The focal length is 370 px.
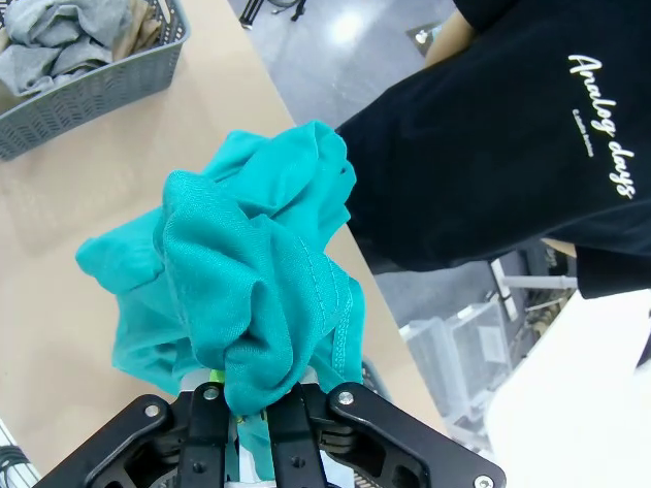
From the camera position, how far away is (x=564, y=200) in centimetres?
34.0

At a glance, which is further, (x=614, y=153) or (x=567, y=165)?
(x=567, y=165)

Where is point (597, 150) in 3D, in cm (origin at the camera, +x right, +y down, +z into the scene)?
(27.0, -9.5, 29.4)

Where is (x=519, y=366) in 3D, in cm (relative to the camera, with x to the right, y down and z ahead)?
(43.9, 27.6, 73.8)

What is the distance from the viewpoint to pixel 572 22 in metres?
0.272

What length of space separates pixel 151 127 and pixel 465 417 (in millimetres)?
1833

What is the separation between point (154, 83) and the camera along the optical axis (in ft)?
1.417

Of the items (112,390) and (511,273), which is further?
(511,273)

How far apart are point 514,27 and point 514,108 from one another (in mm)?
100

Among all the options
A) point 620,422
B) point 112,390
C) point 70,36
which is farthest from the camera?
point 620,422

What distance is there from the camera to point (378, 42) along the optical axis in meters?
1.737

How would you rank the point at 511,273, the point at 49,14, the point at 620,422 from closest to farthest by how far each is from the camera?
the point at 49,14, the point at 620,422, the point at 511,273

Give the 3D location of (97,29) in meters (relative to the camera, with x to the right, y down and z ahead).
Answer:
(-0.261, -0.248, 0.322)

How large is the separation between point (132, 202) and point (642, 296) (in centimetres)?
173.2

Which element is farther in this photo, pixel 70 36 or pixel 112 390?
pixel 112 390

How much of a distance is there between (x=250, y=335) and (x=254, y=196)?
4.5 cm

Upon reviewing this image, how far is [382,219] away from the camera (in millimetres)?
587

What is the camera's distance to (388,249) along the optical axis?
615 millimetres

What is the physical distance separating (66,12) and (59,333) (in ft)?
1.272

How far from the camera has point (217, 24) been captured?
20.15 inches

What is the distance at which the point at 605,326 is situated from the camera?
940 mm

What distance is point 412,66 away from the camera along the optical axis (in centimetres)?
181.0

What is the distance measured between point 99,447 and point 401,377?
56.3 cm
